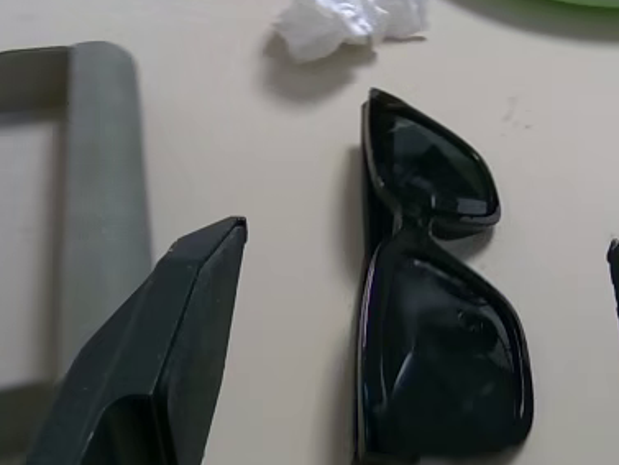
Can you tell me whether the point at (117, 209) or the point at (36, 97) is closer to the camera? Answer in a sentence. Measured from the camera, the closer of the point at (117, 209) and the point at (36, 97) is the point at (117, 209).
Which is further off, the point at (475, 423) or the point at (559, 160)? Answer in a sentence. Of the point at (475, 423) and the point at (559, 160), the one sitting further away is the point at (559, 160).
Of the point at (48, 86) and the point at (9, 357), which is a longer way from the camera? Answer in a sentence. Of the point at (48, 86) and the point at (9, 357), the more distant from the viewpoint is the point at (48, 86).
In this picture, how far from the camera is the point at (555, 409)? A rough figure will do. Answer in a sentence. From the viewpoint of this photo, the point at (555, 409) is 18 cm away.
